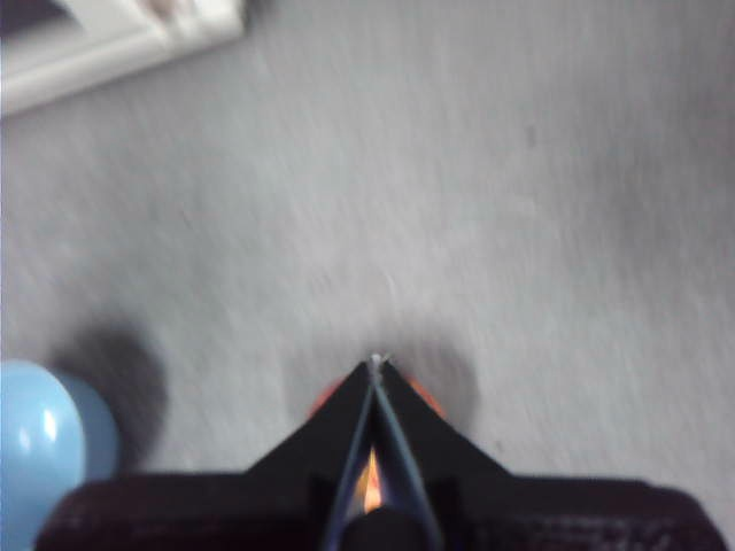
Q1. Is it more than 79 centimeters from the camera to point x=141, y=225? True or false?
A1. False.

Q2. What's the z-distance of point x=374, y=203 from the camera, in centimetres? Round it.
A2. 34 centimeters.

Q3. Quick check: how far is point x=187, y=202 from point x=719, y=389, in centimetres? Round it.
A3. 36 centimeters.

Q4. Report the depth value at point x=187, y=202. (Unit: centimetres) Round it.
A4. 39 centimeters.

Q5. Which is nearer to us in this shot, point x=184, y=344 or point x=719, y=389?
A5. Point x=719, y=389.

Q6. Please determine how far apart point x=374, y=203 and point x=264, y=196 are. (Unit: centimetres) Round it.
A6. 8 centimeters.

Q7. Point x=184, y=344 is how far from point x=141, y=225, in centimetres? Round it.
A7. 10 centimeters.

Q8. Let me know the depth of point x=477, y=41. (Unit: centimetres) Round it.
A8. 34 centimeters.

